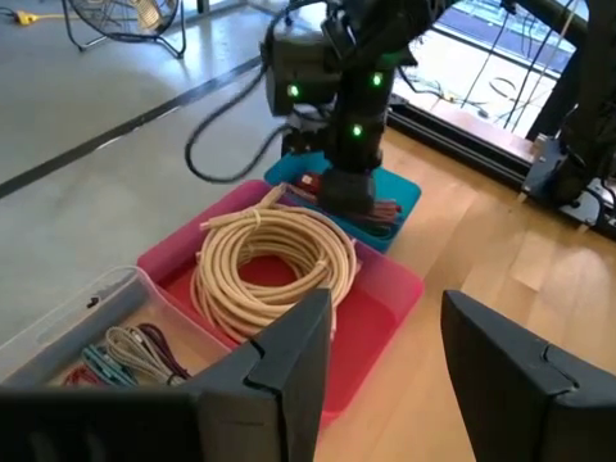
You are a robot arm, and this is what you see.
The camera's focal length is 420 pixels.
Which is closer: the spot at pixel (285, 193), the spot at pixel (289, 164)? the spot at pixel (285, 193)
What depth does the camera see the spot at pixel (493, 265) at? 568 mm
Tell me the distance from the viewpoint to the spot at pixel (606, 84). 499 mm
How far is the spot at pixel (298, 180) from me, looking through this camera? 587 mm
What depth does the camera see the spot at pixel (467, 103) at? 2528 mm
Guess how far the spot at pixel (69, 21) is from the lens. 2492 mm
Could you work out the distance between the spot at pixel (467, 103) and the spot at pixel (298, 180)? 2310 mm
